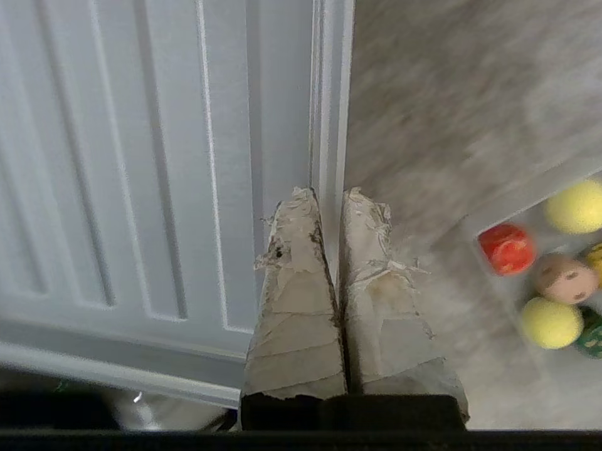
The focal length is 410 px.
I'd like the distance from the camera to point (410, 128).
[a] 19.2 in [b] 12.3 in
[a] 19.2 in
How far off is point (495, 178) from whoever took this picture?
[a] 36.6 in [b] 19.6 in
[b] 19.6 in
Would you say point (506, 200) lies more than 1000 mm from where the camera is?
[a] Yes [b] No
[b] No
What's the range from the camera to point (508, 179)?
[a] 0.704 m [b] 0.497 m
[b] 0.497 m
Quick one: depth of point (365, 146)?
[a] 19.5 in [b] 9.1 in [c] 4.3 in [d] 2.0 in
[a] 19.5 in
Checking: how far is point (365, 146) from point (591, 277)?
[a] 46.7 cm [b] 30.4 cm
[b] 30.4 cm
